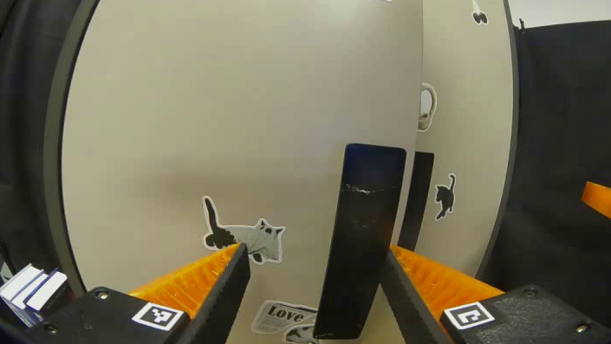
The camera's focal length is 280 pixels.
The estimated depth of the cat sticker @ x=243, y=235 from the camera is 5.3 inches.
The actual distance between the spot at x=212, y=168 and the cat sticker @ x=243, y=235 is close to 1.6 inches.
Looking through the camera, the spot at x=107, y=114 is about 4.7 inches away.
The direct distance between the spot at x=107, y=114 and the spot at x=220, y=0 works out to 3.7 inches.
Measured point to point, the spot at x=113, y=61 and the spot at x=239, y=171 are 4.0 inches apart.
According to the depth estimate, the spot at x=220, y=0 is 4.6 inches from the camera.
